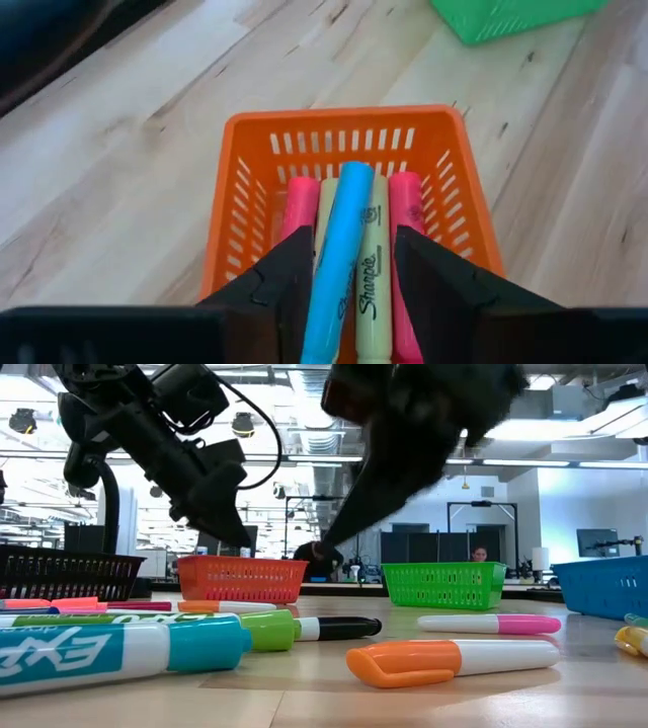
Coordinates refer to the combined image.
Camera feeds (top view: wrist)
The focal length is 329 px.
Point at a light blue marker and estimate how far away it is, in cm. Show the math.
Position in the image: (338, 263)
Edge pixels: (319, 260), (353, 268)
Span in pixels = √((353 - 319)² + (268 - 260)²) = 35 px
True span ≈ 1.6 cm
Depth = focal length × true span / span in pixels = 329 × 1.6 / 35 = 15.0 cm
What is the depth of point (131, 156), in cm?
22.2
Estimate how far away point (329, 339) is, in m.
0.13
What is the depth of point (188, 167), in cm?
21.6
